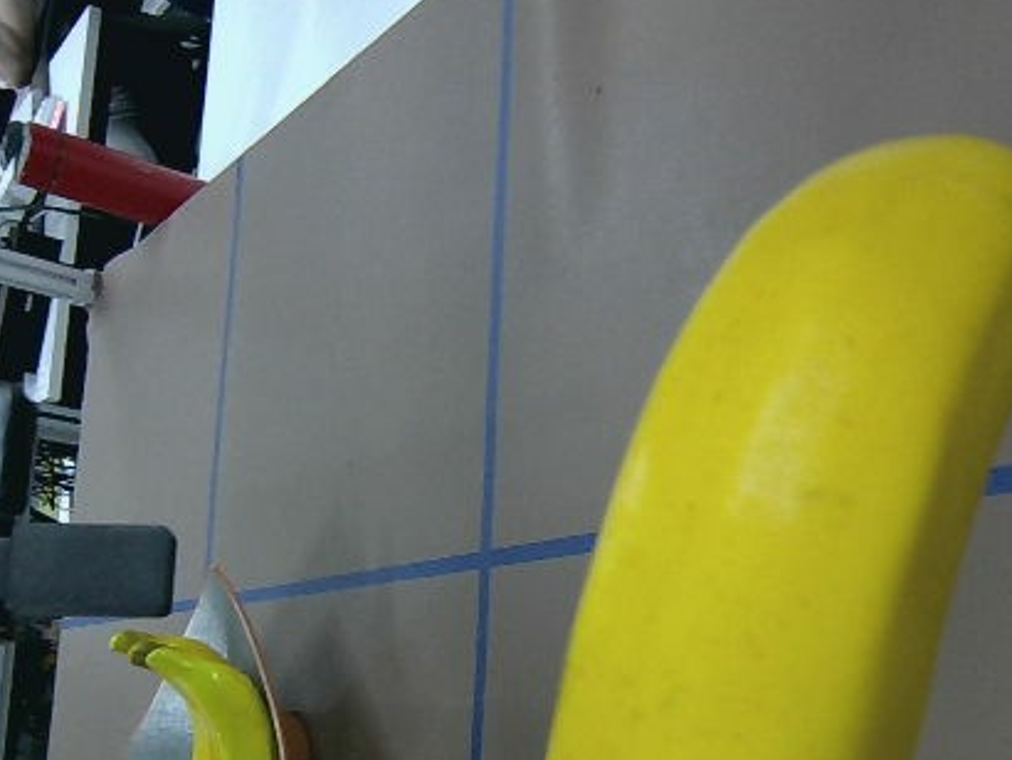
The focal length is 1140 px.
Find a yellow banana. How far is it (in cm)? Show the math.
Pixel: (800, 482)
Opposite edges: (583, 595), (926, 695)
Apparent span = sqrt((926 - 583)^2 + (695 - 595)^2) = 357 px
Physical span ≈ 3.1 cm
Distance from the camera = focal length * physical span / apparent span = 1140 * 3.1 / 357 = 9.9 cm
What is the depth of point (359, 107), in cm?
83.8
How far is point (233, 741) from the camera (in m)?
0.70
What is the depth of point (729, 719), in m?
0.09
